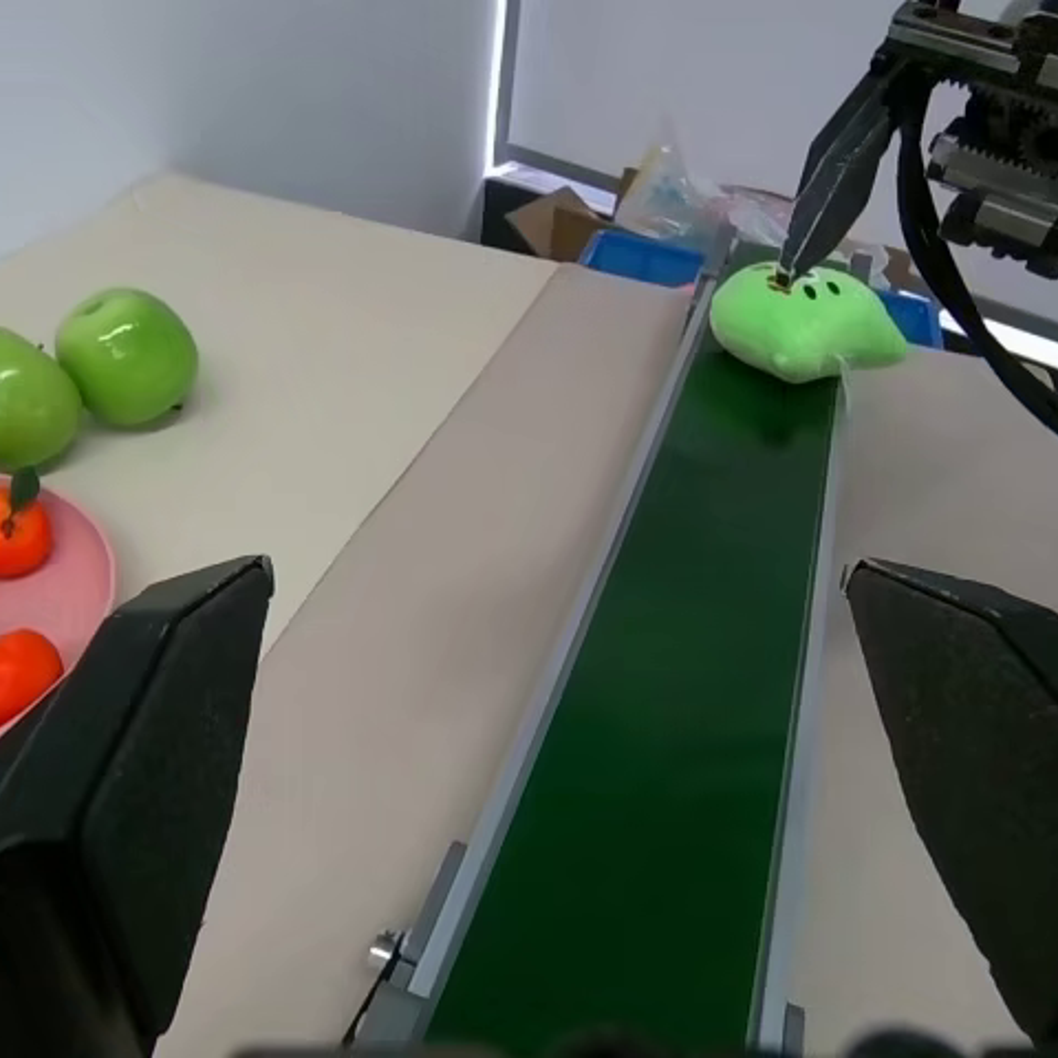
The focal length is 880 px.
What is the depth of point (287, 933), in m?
0.30
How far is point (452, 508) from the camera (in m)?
0.47
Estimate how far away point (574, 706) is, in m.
0.30
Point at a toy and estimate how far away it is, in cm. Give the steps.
Pixel: (801, 320)
Edges: (710, 321), (895, 321)
Size in the image = 895 - 710 = 185 px
True size ≈ 9.8 cm
Depth = focal length * true size / size in the image = 880 * 9.8 / 185 = 46.6 cm
